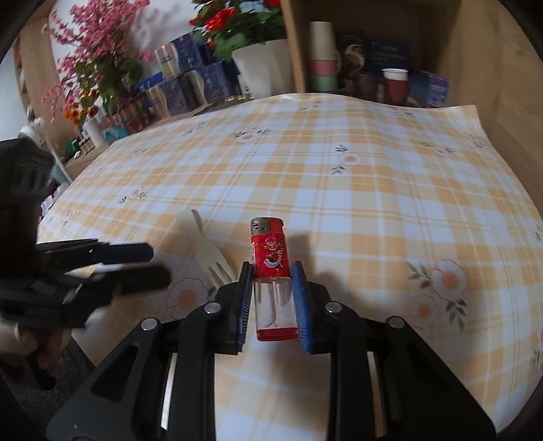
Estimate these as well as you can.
Operator: The red cup at pixel (394, 85) or the orange-and-white checked cloth at pixel (373, 190): which one is farther away from the camera?
Options: the orange-and-white checked cloth | the red cup
Robot: the red cup
Operator: Is the spot at pixel (374, 98) less than 18 centimeters from the camera?
Options: Yes | No
Robot: No
Operator: I wonder if the spot at pixel (149, 200) is further away from the camera than the spot at pixel (397, 267).
Options: No | Yes
Robot: Yes
